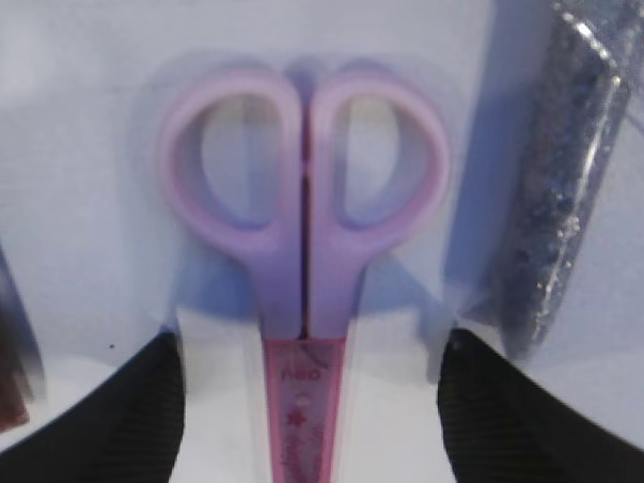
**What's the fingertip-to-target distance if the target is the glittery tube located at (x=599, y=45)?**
8.1 cm, roughly.

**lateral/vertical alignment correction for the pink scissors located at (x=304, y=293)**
You'd go 0.1 cm to the left and 1.9 cm up.

